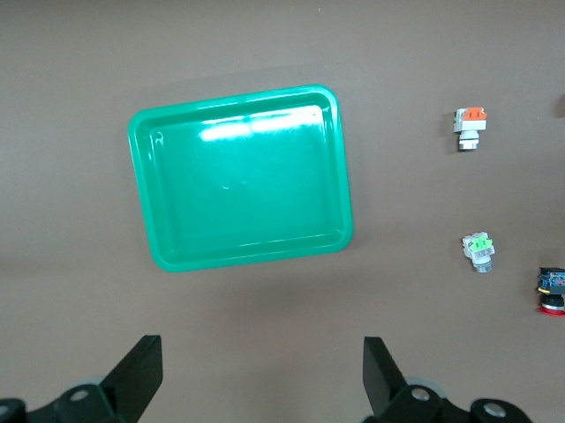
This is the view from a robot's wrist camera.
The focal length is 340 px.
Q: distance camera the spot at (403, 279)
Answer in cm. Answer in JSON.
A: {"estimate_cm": 58.8}
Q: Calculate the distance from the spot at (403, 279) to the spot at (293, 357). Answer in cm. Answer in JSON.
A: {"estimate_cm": 23.9}
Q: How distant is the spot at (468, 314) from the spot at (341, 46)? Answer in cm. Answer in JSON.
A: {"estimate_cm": 50.1}
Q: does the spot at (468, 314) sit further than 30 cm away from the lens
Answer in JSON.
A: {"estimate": true}
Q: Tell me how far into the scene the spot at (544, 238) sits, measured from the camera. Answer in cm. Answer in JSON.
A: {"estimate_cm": 57.3}
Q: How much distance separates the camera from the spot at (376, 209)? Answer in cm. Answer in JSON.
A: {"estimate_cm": 57.2}
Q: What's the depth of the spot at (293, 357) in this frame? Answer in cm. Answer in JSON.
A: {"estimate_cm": 61.2}
